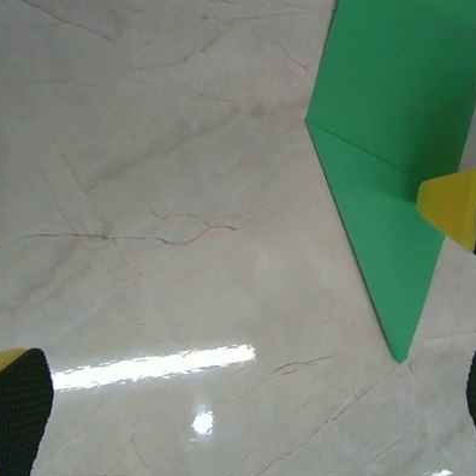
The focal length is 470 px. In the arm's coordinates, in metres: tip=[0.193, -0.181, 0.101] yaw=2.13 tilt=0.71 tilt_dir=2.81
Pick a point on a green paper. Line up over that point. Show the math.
Green paper: at (403, 63)
Going straight down, the gripper lands at: (116, 288)
Offset right in the image ≈ 0.142 m
Offset up in the image ≈ 0.095 m
Image right, in the arm's axes = (cos(yaw), sin(yaw)) = (cos(2.13), sin(2.13)) = (-0.531, 0.848)
Image up, in the arm's axes = (-sin(yaw), cos(yaw)) = (-0.848, -0.531)
Move = offset right · image right + offset up · image up = 0.142 · (-0.531, 0.848) + 0.095 · (-0.848, -0.531) = (-0.156, 0.070) m
Target = tip + move = (0.193, -0.181) + (-0.156, 0.070) = (0.037, -0.111) m
Distance to move = √((-0.156)² + 0.070²) = 0.171 m
Already lined up (within 0.02 m)? 0.171 ≥ 0.02, so no
